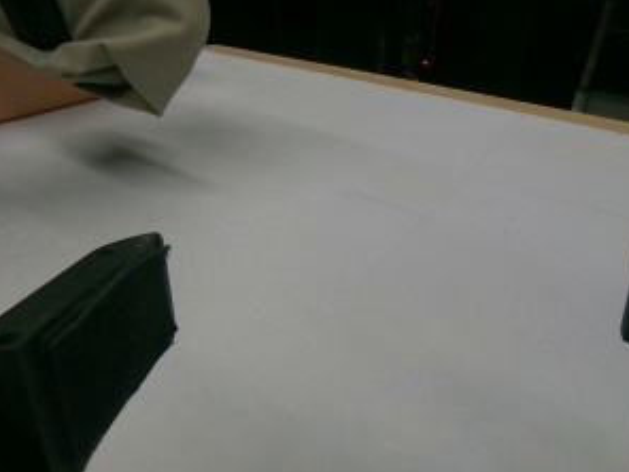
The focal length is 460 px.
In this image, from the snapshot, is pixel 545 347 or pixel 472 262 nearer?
pixel 545 347

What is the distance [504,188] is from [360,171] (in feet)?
0.31

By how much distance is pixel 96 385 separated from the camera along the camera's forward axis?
69mm

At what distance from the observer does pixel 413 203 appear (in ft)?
0.88

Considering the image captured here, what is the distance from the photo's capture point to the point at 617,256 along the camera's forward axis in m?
0.22

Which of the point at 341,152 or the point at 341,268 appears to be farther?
the point at 341,152

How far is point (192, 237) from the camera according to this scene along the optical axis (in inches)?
9.68

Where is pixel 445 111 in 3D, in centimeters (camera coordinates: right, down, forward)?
(11.7, -11.1, 40.4)

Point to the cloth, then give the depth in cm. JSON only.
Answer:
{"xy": [115, 32], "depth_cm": 26.0}

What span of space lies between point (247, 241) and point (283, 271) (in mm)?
33

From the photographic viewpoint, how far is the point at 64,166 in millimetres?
318

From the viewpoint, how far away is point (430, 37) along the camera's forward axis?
5.591ft

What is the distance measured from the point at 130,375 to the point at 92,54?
23.0cm

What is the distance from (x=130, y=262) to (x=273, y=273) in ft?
0.46

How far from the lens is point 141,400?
0.535 feet

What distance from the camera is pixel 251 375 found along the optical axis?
17.0 cm

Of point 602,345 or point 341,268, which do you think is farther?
point 341,268

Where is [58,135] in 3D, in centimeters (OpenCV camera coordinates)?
(-19.0, -7.5, 36.2)
